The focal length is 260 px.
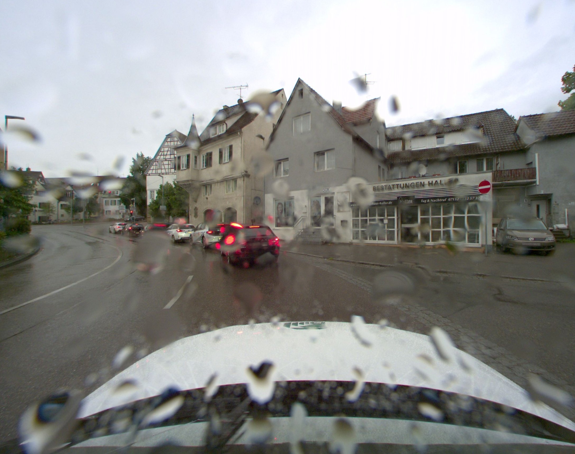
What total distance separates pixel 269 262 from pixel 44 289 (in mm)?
5837

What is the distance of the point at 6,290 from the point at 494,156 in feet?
92.3

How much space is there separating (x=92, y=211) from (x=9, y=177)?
7409 centimetres

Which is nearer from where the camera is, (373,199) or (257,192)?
(373,199)

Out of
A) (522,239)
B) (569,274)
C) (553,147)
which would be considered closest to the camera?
(569,274)

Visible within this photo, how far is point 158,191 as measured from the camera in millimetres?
44739

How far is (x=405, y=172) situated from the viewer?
916 inches

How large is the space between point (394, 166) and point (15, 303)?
81.9 ft

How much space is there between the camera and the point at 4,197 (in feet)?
41.8

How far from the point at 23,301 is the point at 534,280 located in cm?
1243

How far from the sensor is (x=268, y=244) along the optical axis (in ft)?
28.5

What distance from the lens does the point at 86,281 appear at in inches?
299

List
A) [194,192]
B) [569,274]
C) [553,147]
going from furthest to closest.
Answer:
[194,192], [553,147], [569,274]

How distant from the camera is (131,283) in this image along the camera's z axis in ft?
23.4

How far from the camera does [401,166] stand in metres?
23.3

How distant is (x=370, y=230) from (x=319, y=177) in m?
4.95

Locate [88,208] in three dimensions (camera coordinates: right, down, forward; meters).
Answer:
(-46.00, -4.33, 62.38)

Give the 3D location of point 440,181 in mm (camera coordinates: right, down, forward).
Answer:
(7987, -2310, 12896)

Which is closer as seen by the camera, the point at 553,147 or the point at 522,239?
the point at 522,239

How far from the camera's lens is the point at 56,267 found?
10.5 meters

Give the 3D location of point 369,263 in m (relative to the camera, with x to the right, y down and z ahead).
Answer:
(3.00, 1.29, 9.10)

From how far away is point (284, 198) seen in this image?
1977 cm

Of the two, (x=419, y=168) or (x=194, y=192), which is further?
(x=194, y=192)
